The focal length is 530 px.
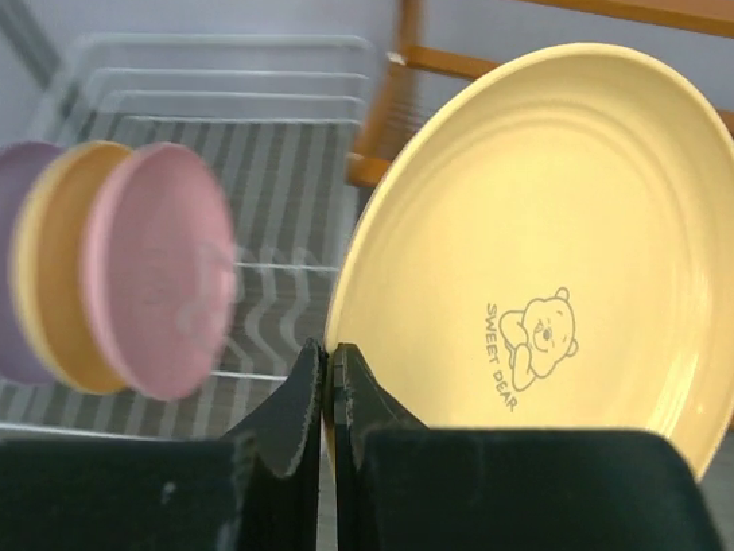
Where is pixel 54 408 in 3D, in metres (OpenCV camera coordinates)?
(-0.282, 0.120, 0.459)

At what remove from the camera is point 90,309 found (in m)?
0.34

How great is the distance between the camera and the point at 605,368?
22.3 cm

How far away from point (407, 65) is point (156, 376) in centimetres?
31.6

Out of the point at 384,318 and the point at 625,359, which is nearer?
the point at 384,318

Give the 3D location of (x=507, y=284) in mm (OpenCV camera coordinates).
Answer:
(51, 4, 197)

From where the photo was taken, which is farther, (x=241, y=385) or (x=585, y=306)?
(x=241, y=385)

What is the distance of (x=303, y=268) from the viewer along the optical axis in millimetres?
516

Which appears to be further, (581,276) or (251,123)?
(251,123)

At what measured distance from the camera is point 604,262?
21.4 centimetres

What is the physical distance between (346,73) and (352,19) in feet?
0.18

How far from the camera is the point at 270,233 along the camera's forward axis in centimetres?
53.3

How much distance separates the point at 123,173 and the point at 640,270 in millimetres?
328

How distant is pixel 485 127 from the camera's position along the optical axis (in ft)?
0.57

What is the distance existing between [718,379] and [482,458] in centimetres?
24.0

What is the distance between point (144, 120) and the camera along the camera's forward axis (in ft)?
1.98

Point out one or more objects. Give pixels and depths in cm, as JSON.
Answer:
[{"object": "plate", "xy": [559, 231], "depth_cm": 20.2}]

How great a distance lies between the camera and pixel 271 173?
1.856 ft
